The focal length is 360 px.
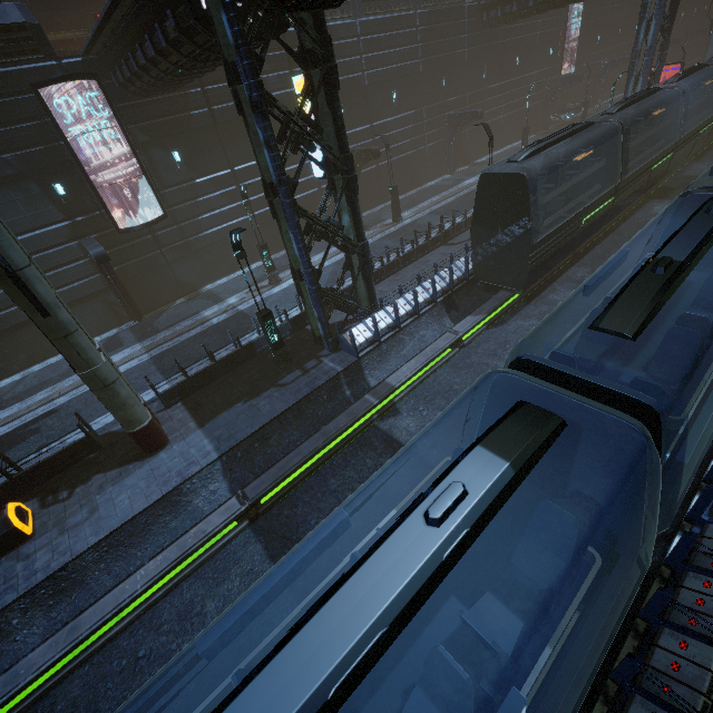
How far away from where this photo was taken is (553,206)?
1775 centimetres

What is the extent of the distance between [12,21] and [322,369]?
1980 cm

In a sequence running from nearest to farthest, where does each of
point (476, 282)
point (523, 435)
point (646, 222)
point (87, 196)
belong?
point (523, 435)
point (476, 282)
point (87, 196)
point (646, 222)

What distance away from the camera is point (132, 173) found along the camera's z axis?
19188mm

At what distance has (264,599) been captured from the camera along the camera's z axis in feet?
12.5

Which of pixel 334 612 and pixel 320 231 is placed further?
pixel 320 231

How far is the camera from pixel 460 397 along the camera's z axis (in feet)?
42.1

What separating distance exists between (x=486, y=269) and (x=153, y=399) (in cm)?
1536

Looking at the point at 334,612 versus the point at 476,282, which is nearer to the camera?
the point at 334,612

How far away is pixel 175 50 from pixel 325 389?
1231cm

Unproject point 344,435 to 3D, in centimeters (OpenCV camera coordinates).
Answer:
(-40, 269, 1221)

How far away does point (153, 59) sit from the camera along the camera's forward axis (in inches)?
526

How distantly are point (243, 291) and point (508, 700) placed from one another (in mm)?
21634

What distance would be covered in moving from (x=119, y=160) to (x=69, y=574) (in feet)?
62.6

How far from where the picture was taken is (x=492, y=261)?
15594mm

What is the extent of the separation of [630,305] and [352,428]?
8858mm

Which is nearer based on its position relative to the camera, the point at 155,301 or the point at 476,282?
the point at 476,282

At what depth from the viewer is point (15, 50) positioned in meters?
15.4

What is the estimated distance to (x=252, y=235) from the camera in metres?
24.6

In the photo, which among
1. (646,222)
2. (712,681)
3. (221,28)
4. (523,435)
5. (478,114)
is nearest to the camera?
(523,435)

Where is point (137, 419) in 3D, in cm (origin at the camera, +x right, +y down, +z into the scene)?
(-692, 199, 1127)

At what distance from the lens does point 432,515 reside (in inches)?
127

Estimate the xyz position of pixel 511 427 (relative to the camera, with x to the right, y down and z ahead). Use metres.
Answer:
(1.74, 0.79, 3.99)
